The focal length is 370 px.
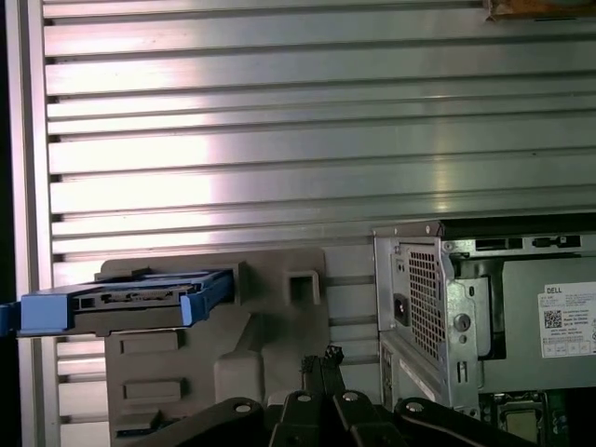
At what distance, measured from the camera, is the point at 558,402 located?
35.2 centimetres

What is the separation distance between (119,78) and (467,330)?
1.251 feet

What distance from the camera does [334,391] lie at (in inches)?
5.07

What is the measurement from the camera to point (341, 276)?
369 millimetres

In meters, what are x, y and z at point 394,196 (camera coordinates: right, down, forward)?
(0.097, -0.031, 0.373)

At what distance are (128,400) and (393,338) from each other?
9.97 inches

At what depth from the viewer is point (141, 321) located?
210 mm

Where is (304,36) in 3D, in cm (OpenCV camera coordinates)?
(0.6, -19.4, 37.3)

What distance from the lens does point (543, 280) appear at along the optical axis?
0.213 meters

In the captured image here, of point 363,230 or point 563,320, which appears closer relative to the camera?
point 563,320

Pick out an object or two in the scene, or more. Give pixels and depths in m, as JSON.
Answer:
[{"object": "disk", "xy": [120, 303], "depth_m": 0.211}]

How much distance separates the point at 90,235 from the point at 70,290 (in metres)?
0.153

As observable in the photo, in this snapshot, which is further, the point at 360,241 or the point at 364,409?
the point at 360,241

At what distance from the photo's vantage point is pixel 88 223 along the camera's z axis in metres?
0.366

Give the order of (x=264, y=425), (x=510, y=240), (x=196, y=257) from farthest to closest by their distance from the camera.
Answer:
(x=196, y=257) → (x=510, y=240) → (x=264, y=425)

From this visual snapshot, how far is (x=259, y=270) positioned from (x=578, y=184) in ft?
1.118

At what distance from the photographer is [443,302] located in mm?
200

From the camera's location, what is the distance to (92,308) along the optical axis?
210mm
